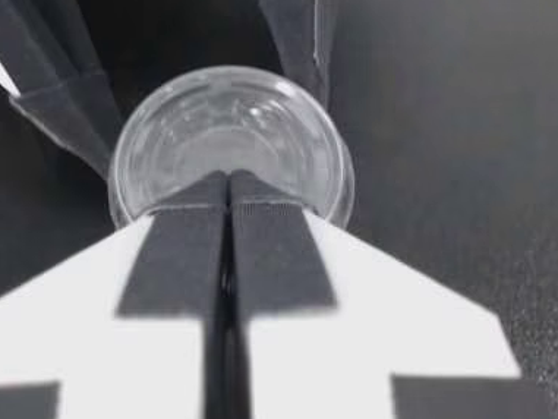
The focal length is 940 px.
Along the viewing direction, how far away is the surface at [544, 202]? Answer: About 0.207 metres.
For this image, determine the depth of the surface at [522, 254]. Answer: About 0.202 metres.
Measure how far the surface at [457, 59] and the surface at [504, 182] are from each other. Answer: About 0.033 metres.
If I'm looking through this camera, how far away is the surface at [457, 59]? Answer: About 0.221 metres.
